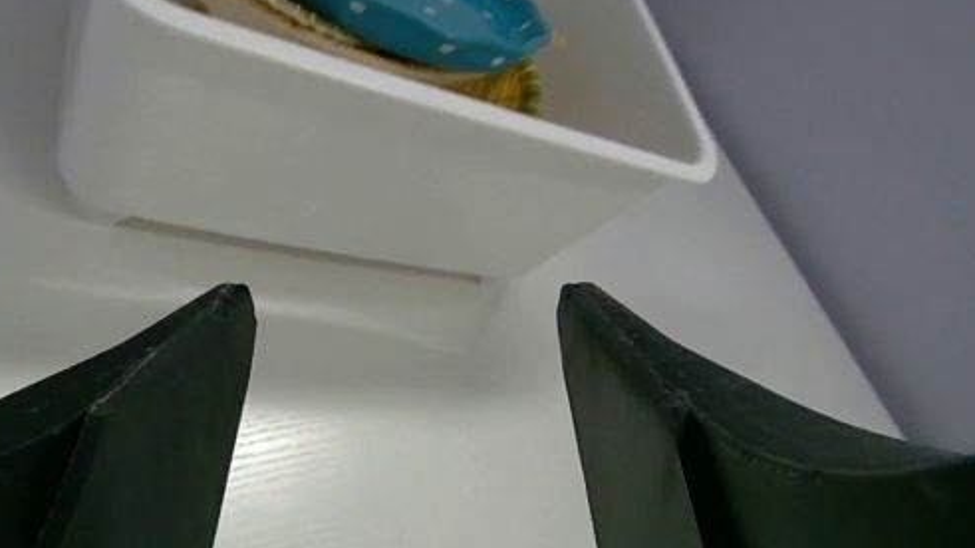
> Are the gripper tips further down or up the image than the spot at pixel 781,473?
up
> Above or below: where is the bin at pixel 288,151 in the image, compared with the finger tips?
above
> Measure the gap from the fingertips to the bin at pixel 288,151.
roughly 21.1 centimetres
